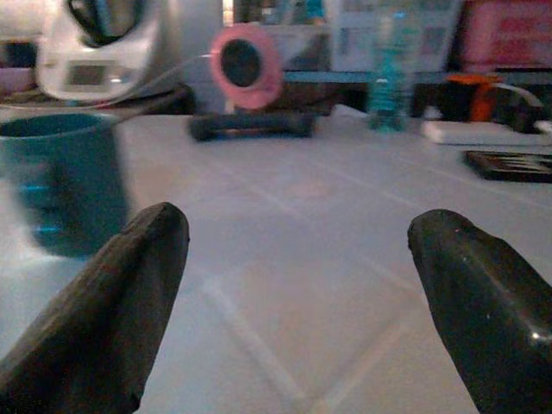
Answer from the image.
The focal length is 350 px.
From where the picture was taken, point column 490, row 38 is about 21.5 in away.
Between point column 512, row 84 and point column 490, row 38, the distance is 3.9 in.
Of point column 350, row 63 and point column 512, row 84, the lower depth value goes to point column 512, row 84.
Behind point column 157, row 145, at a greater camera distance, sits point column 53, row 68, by 9.0 in.
